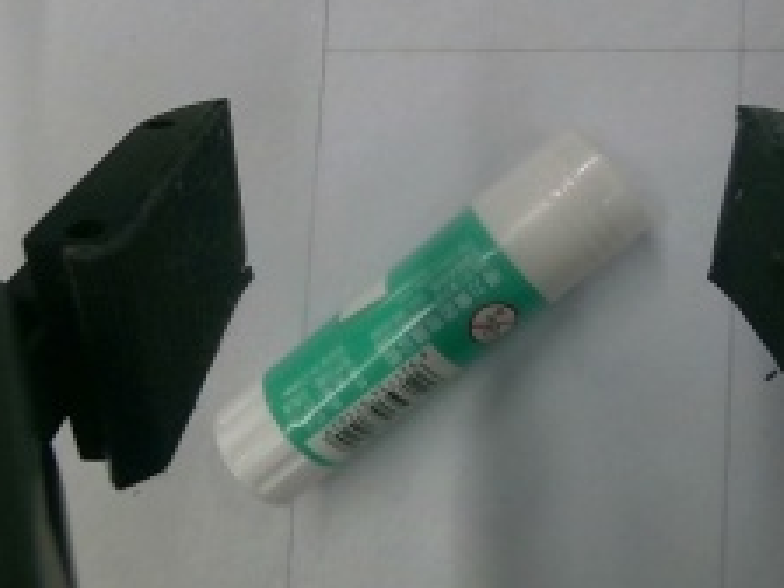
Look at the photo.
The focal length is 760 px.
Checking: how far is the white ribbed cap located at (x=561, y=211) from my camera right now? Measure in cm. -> 14.5
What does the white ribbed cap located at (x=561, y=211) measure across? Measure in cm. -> 2.7
